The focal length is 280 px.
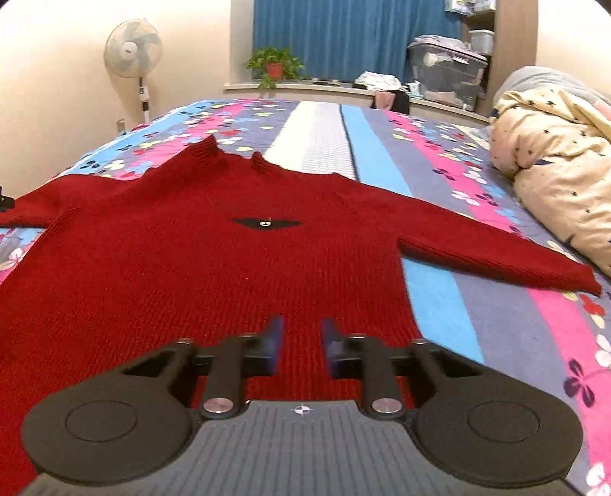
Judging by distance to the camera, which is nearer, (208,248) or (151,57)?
(208,248)

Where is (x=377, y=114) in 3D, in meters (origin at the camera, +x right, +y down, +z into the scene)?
(0.339, -0.652, 1.179)

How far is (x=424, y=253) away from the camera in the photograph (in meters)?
0.319

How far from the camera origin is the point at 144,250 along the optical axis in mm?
294

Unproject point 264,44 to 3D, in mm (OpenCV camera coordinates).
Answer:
(-345, -1864, 2003)

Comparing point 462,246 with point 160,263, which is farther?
point 462,246

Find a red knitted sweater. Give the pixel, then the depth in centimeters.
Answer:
[214, 260], 29.2 centimeters

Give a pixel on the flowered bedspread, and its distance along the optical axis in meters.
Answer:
(508, 332), 0.239 meters

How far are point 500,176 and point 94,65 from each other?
2243 millimetres

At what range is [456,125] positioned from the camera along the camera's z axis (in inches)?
50.45

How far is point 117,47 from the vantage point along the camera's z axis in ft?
3.854

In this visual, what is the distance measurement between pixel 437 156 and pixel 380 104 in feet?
3.904

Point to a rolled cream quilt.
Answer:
[554, 172]

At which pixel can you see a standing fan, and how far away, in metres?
[134, 57], 1.276 metres

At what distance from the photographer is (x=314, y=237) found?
33.2cm

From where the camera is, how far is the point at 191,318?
230 mm

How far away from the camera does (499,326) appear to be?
24.6 cm

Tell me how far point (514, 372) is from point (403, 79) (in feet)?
8.308

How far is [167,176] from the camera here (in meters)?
0.409

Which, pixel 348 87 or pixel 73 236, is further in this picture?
pixel 348 87

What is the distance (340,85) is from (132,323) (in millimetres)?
2156

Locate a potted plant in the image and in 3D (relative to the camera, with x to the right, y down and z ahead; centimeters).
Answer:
(273, 67), at (-21.9, -137.5, 175.5)
